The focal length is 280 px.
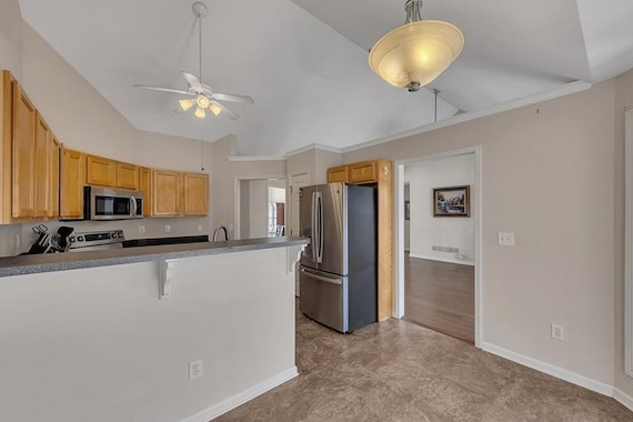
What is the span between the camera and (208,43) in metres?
3.35

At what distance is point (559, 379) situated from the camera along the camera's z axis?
2220 mm

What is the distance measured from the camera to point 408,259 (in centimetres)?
756

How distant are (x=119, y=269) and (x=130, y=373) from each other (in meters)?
0.59

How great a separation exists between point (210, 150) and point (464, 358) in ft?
16.4

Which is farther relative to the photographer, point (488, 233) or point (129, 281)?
point (488, 233)

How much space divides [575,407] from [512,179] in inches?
69.9

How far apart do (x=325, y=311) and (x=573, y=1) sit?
3.29 meters

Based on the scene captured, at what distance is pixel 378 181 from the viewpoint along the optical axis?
3471 mm

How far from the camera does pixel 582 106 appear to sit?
2080 millimetres

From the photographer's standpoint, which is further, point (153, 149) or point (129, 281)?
point (153, 149)

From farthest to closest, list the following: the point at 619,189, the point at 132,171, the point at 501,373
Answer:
1. the point at 132,171
2. the point at 501,373
3. the point at 619,189

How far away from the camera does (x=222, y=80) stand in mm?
3887

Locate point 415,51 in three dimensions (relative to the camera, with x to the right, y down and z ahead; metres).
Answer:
(0.39, -0.63, 1.06)

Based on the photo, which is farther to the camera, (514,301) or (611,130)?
(514,301)

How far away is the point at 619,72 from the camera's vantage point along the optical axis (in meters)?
1.85

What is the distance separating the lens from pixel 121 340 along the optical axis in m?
1.59

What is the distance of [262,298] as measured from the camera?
217 cm

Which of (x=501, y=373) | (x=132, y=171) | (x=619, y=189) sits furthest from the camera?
(x=132, y=171)

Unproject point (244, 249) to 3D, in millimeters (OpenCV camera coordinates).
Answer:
(-474, 254, 1895)

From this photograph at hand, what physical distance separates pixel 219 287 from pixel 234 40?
9.85 feet

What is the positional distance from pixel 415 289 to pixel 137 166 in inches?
192

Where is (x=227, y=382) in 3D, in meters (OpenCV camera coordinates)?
(-0.62, 1.19, 2.00)
